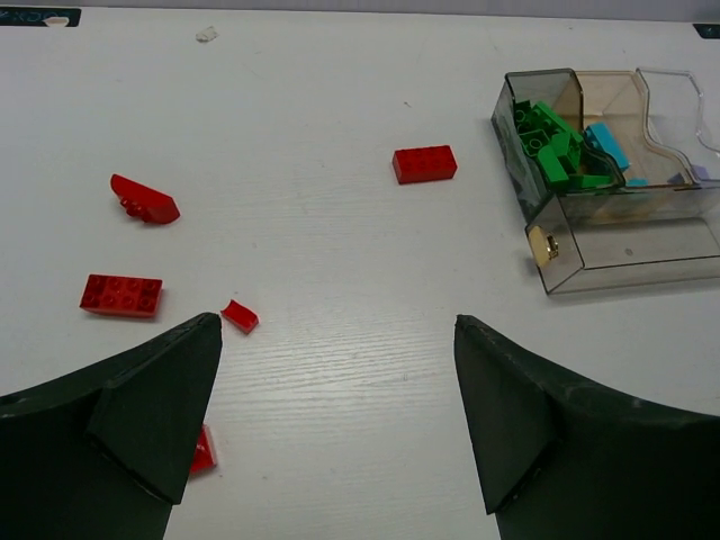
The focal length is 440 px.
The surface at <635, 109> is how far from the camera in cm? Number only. 50.1
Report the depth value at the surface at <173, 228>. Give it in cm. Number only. 43.3
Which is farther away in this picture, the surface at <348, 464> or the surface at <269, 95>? surface at <269, 95>
